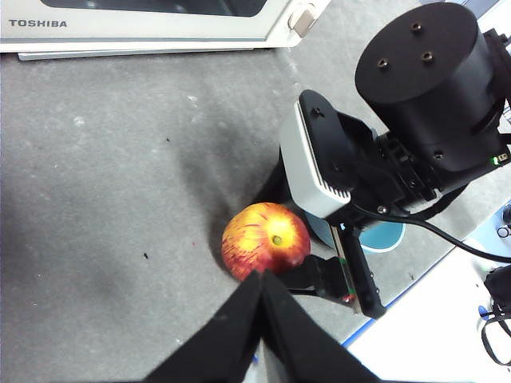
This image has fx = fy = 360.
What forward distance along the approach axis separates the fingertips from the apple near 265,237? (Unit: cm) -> approx. 15.1 centimeters
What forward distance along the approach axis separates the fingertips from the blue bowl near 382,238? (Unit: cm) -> approx. 24.2 centimeters
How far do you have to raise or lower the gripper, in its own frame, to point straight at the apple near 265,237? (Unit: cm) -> 6.3 centimeters down
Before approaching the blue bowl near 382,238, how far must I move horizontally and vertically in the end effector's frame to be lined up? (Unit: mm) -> 128 millimeters to the right; 113 millimeters down
